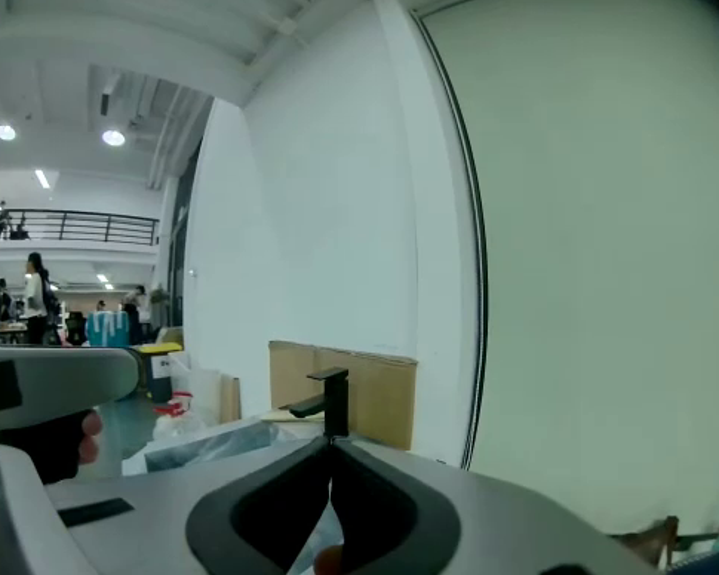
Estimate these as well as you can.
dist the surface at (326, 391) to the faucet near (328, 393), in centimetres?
0.5 cm or so.
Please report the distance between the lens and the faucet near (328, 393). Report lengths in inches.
18.1 in from the camera.
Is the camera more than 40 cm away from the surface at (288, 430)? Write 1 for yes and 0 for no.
1
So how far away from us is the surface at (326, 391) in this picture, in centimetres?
Somewhere near 46.3 cm.
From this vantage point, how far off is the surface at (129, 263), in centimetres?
Approximately 361.7 cm.
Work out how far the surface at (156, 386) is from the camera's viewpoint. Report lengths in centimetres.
Its depth is about 135.3 cm.
